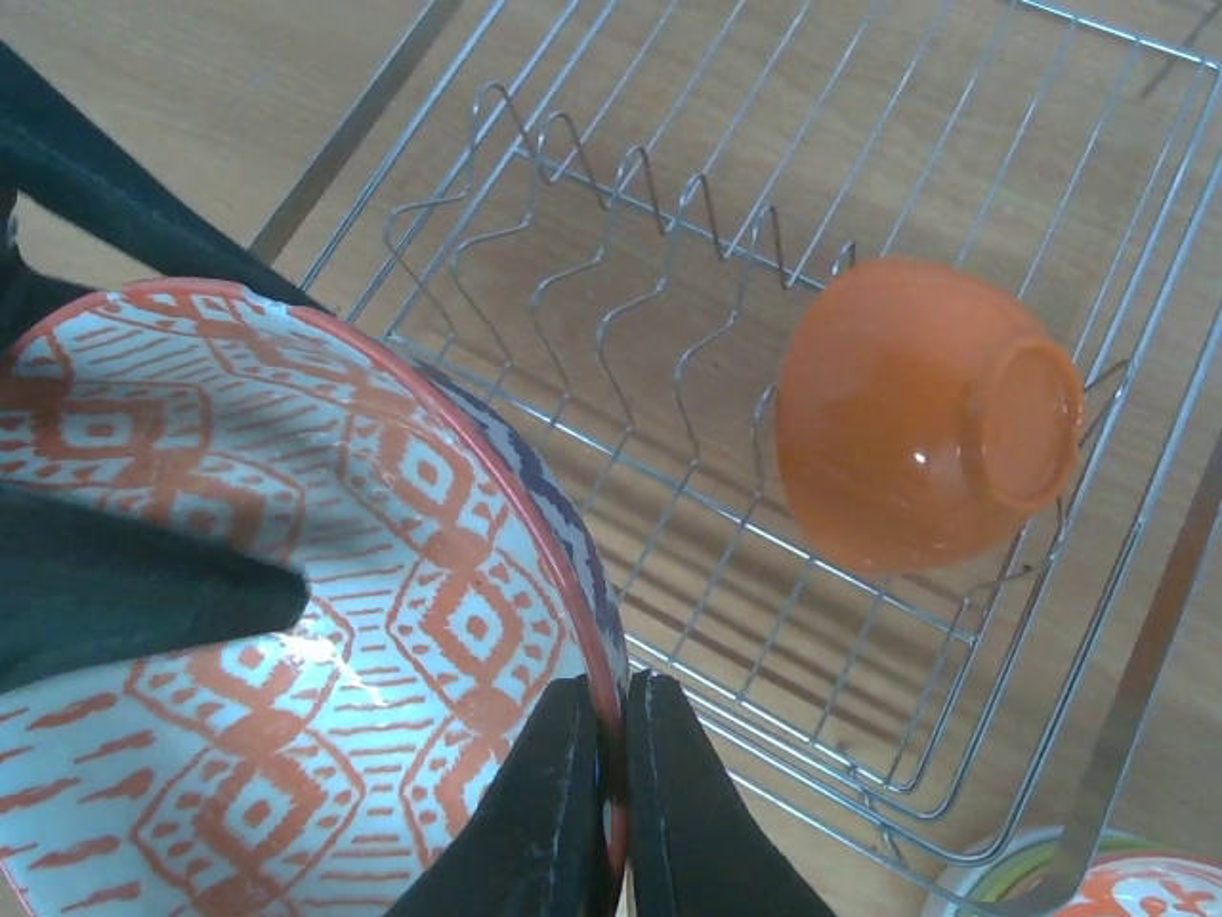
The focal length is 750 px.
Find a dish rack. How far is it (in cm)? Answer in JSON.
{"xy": [655, 172], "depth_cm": 38.1}
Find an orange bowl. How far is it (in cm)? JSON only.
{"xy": [930, 405], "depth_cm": 22.5}
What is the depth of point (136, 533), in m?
0.121
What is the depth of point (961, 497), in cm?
22.7
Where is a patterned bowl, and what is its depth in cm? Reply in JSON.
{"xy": [218, 778], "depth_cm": 13.8}
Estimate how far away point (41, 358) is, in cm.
11.1
